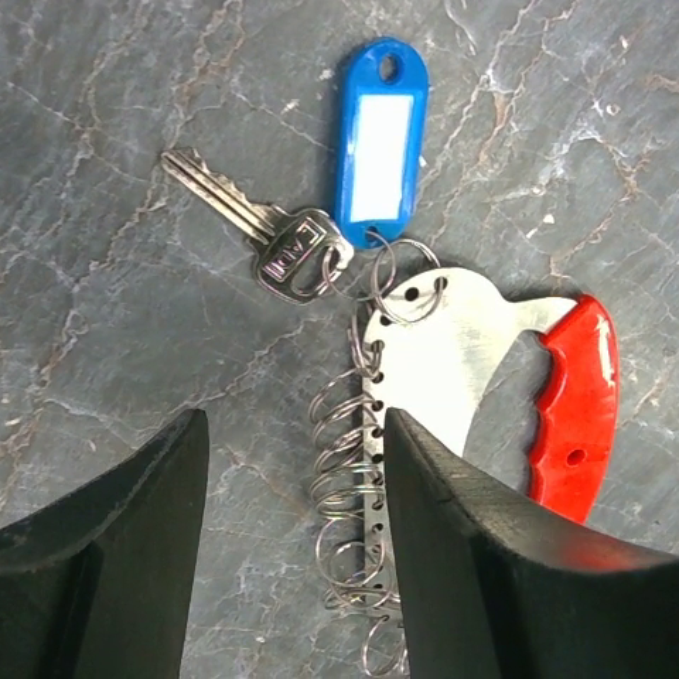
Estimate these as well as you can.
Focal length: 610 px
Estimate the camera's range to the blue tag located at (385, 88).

~13.9 cm

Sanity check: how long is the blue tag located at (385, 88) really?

~4.9 cm

